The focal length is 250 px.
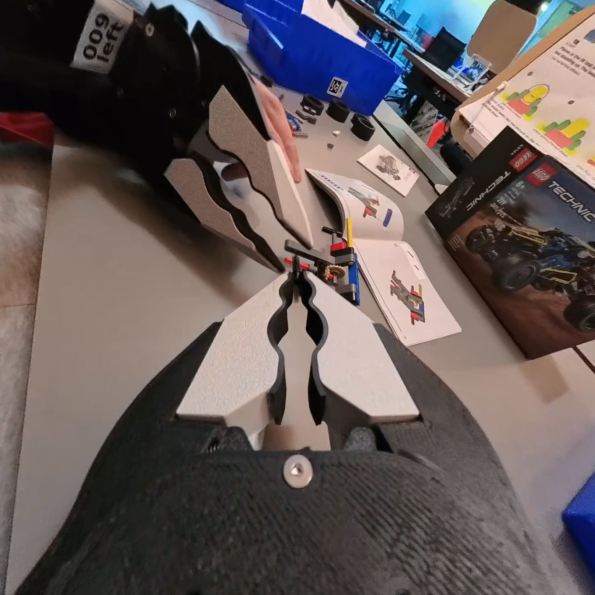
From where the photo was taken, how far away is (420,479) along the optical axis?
1.91 inches

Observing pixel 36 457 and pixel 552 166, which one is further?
pixel 552 166

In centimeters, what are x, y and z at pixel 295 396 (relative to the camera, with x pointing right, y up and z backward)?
(-0.2, -6.6, -16.6)

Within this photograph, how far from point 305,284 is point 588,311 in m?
0.322

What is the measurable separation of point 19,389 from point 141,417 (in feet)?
0.581

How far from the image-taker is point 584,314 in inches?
10.12

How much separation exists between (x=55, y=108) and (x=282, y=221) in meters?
0.206

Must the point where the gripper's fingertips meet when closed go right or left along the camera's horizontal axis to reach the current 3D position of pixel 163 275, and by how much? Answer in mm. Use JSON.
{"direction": "left", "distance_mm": 94}

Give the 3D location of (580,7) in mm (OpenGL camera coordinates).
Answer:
(4830, 4946, -4259)

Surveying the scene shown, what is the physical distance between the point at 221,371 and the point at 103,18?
0.621 ft

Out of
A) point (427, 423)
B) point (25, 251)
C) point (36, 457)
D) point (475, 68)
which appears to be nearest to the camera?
point (427, 423)

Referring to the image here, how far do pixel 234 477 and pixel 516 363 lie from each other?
14.17 inches

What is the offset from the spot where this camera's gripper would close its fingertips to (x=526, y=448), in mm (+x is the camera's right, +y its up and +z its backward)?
(203, -149, -69)

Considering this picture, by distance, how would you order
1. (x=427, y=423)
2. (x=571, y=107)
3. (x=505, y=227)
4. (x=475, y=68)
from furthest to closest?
(x=475, y=68), (x=571, y=107), (x=505, y=227), (x=427, y=423)

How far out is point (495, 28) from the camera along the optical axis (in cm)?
144.0

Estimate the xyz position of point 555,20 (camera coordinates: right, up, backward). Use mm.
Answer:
(4307, 4617, -4167)

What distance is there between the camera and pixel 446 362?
242 millimetres

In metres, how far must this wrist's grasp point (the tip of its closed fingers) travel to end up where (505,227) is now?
0.316

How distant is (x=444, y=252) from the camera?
1.228ft

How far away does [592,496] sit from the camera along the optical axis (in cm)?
20.2

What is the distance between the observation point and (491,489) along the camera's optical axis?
5.1 centimetres

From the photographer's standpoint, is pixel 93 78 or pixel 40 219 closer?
pixel 93 78

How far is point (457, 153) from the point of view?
209.0 cm

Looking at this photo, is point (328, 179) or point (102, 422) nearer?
point (102, 422)

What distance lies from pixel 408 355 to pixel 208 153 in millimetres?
181

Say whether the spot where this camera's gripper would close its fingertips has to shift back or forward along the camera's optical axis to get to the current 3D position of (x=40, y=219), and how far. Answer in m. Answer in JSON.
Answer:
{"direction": "forward", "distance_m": 0.068}

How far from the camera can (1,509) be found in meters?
0.117
